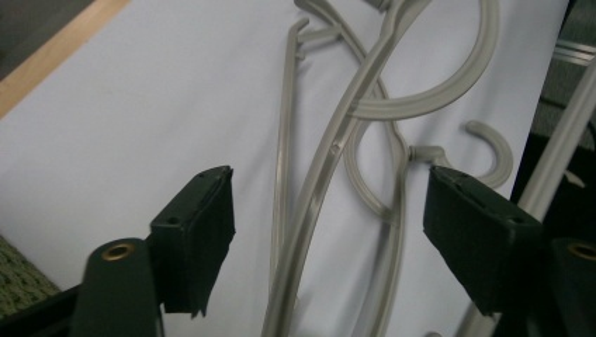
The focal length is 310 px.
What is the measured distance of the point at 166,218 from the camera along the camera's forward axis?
0.237 ft

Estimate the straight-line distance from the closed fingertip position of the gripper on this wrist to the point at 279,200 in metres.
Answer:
0.146

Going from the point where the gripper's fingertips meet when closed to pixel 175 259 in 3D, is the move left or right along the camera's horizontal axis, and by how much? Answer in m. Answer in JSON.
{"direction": "left", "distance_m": 0.038}

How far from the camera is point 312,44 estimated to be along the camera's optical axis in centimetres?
33.4

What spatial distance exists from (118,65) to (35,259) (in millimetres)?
223

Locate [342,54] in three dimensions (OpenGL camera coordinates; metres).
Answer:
(0.046, 0.121, -0.322)

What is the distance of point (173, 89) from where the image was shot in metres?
0.330

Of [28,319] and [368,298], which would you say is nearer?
[28,319]

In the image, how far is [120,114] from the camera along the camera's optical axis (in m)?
0.323

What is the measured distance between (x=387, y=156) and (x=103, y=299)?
23.8 cm

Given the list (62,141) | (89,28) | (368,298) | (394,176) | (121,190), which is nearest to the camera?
(368,298)

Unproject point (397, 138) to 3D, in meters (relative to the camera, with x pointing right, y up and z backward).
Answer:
(0.085, 0.026, -0.264)

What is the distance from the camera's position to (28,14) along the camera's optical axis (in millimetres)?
1514

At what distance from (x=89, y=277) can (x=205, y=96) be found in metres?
0.281

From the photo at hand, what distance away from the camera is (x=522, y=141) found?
0.823ft

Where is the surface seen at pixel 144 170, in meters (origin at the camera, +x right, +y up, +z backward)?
(-0.146, -0.002, -0.287)

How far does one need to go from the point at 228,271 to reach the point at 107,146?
185 mm

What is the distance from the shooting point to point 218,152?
28.6cm

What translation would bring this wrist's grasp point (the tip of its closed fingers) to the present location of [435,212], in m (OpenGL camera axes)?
(0.033, -0.006, 0.018)

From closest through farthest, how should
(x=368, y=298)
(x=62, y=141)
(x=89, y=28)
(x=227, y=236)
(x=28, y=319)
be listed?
1. (x=28, y=319)
2. (x=227, y=236)
3. (x=368, y=298)
4. (x=62, y=141)
5. (x=89, y=28)

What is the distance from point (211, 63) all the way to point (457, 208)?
0.319 meters

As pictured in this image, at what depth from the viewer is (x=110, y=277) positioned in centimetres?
6.1

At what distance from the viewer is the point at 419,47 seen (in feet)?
1.023

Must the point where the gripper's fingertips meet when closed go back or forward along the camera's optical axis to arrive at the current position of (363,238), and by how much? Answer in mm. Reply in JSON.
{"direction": "forward", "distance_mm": 120}

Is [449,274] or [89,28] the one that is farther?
[89,28]

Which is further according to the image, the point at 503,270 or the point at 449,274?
the point at 449,274

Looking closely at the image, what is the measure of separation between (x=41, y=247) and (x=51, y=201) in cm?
4.4
